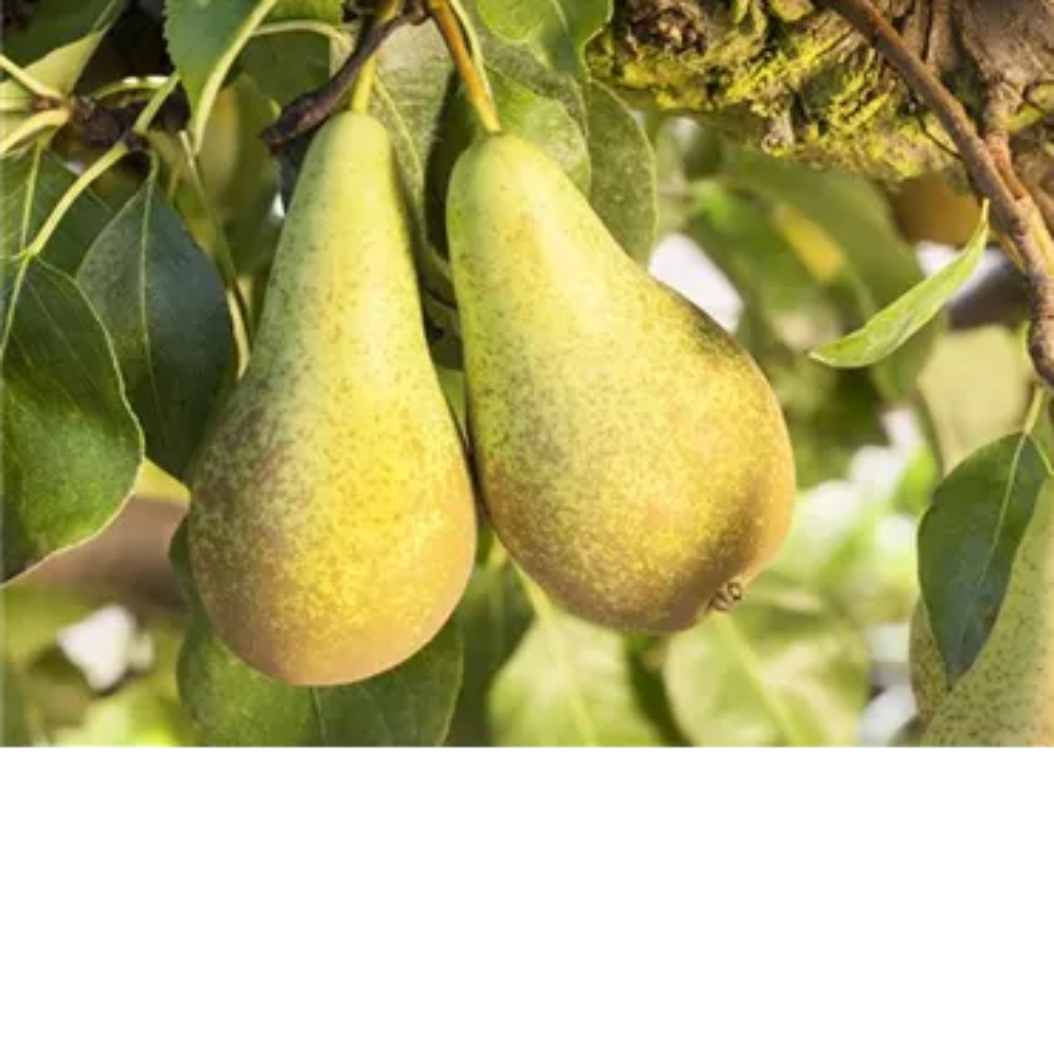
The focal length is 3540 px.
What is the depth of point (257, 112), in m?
0.745
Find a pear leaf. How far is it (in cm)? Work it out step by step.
Pixel: (163, 325)
Edges: (140, 188), (186, 473)
Size in the image = √((186 − 140)² + (473 − 188)²) = 289 px
True size ≈ 6.0 cm
Depth = focal length × true size ÷ size in the image = 3540 × 6.0 ÷ 289 = 73.5 cm
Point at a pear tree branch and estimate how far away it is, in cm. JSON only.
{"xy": [990, 188], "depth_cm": 74.1}
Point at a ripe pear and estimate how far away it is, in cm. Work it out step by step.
Pixel: (333, 444)
Edges: (322, 683), (356, 115)
Size in the image = √((356 − 322)² + (683 − 115)²) = 569 px
True size ≈ 11.2 cm
Depth = focal length × true size ÷ size in the image = 3540 × 11.2 ÷ 569 = 69.7 cm
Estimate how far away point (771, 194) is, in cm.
80.1
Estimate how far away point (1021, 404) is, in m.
0.763
